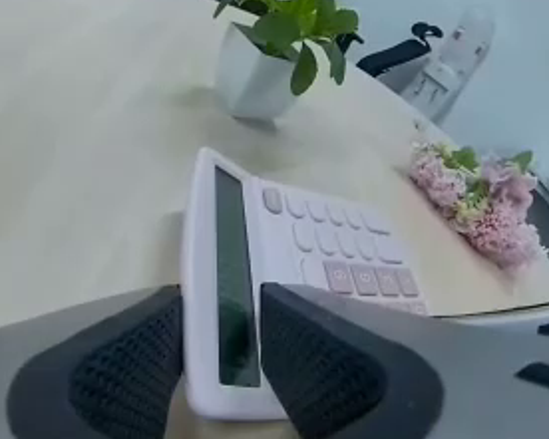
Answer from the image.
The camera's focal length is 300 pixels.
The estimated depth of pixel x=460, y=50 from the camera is 189.3cm.
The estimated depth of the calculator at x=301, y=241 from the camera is 16.6cm.
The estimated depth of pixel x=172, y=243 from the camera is 16.0cm.
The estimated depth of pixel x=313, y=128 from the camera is 32.5cm.
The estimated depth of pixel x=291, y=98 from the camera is 23.9cm.
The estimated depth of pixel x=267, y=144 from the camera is 26.3cm.
